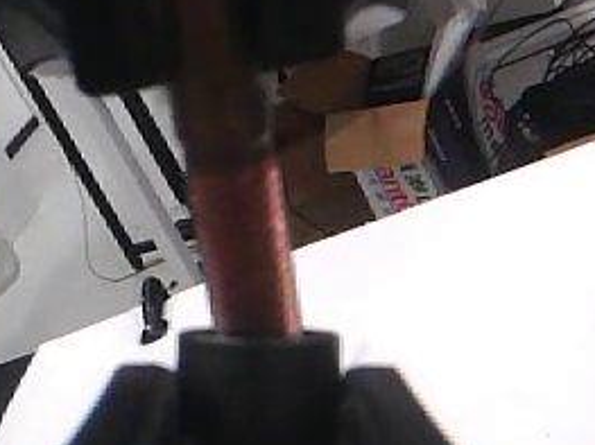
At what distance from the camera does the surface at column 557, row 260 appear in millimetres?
647 millimetres
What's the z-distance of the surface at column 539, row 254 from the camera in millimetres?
660 millimetres
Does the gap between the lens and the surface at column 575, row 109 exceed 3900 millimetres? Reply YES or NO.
NO
